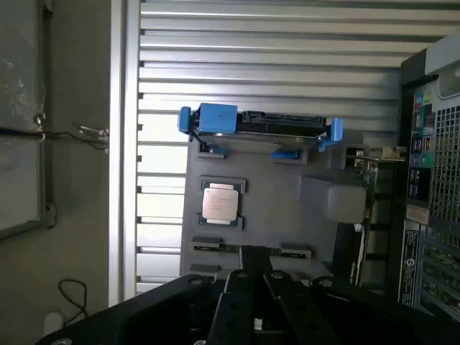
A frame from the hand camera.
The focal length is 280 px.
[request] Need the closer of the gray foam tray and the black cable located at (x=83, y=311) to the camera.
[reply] From the camera's viewpoint, the closer of the gray foam tray and the black cable located at (x=83, y=311) is the gray foam tray.
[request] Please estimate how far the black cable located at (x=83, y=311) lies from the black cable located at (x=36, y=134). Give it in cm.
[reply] The black cable located at (x=83, y=311) and the black cable located at (x=36, y=134) are 104.4 centimeters apart.
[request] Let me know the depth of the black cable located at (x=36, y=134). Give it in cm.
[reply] The z-distance from the camera to the black cable located at (x=36, y=134) is 53.5 centimeters.
